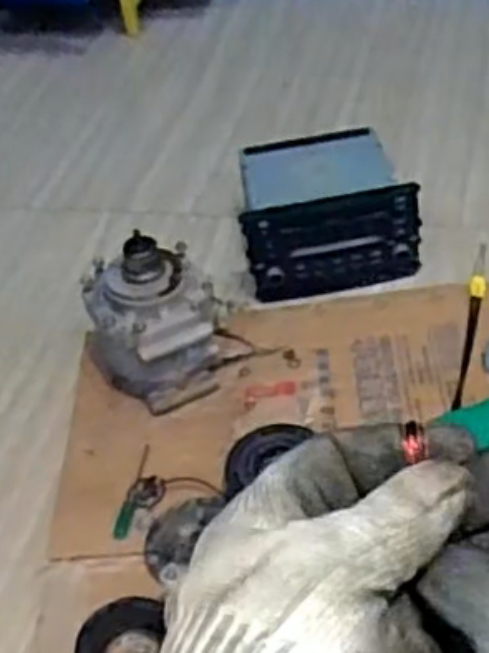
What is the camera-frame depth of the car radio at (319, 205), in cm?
126.0
